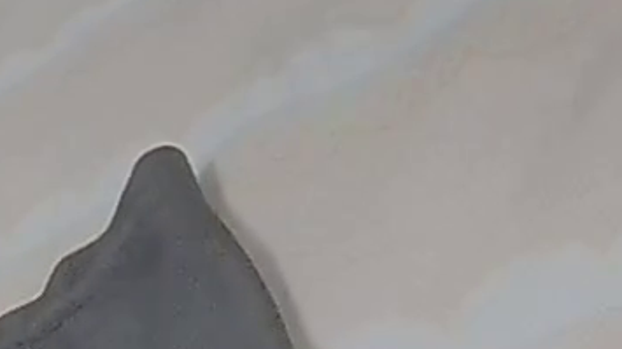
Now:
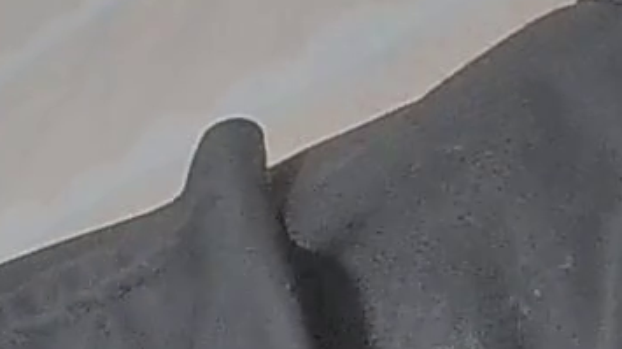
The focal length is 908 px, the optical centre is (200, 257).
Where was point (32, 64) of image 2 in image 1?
out of view
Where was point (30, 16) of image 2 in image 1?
out of view
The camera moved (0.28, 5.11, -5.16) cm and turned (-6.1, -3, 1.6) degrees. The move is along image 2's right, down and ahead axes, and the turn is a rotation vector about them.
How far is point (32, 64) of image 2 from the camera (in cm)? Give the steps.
Match in image 1: out of view, so can't triangulate
Depth by eye ≈ 29.3 cm
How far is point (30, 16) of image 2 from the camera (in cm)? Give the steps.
Match in image 1: out of view, so can't triangulate
Depth by eye ≈ 30.9 cm
